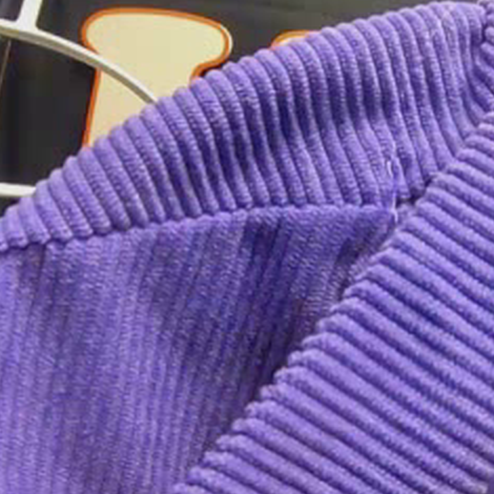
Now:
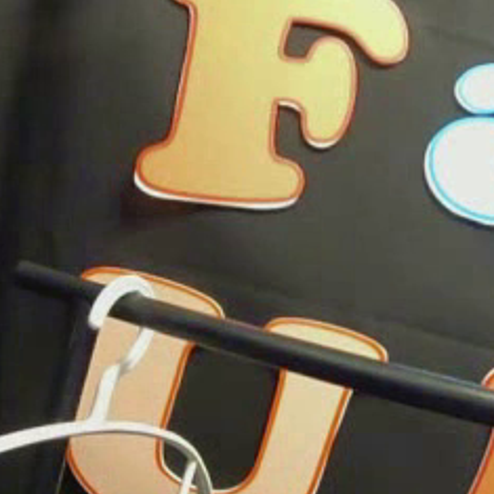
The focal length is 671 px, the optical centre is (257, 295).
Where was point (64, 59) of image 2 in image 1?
out of view
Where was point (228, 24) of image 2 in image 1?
out of view
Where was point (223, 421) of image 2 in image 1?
hidden
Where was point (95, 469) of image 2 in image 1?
hidden
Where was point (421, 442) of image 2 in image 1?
hidden
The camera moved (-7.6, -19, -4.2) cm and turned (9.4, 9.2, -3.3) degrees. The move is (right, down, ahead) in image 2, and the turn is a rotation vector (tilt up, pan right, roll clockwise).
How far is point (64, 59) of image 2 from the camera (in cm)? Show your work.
In image 1: out of view, so can't triangulate
Depth ≈ 66.6 cm
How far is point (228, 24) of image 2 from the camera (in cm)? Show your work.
In image 1: out of view, so can't triangulate
Depth ≈ 66.7 cm
